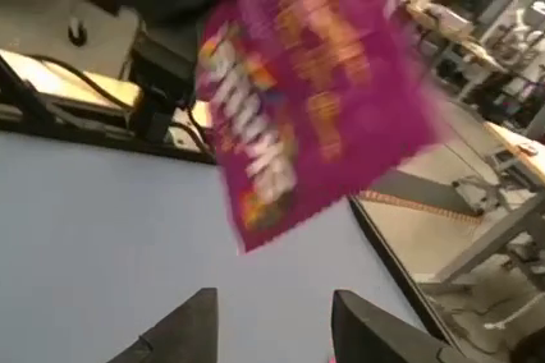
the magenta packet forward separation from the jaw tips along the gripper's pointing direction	1.1 cm.
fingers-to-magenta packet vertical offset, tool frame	Up: 4.9 cm.
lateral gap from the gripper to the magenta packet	Right: 0.6 cm.
